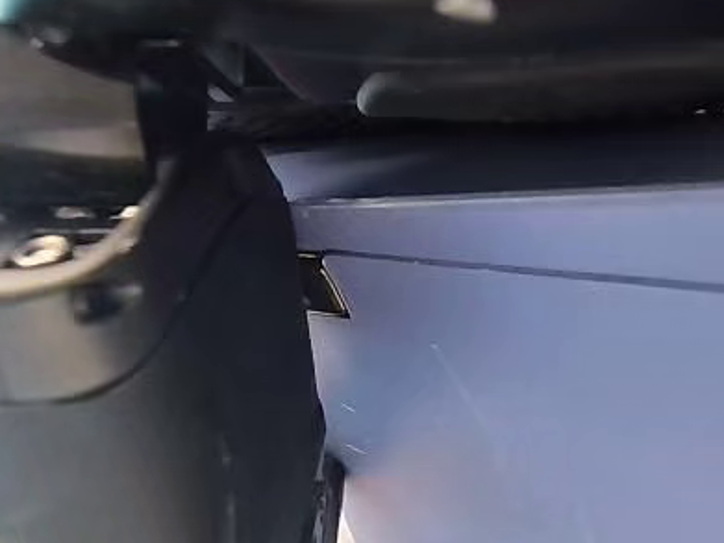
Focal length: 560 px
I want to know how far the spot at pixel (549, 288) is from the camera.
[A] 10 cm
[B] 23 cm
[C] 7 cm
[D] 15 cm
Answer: C
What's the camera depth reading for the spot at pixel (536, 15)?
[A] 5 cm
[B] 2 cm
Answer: A
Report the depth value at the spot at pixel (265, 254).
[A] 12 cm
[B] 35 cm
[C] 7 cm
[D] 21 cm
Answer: C
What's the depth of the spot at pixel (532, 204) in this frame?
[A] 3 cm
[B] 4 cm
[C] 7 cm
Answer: C
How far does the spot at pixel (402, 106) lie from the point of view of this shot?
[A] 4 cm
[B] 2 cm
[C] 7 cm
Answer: C
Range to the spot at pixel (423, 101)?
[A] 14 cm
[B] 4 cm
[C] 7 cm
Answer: C
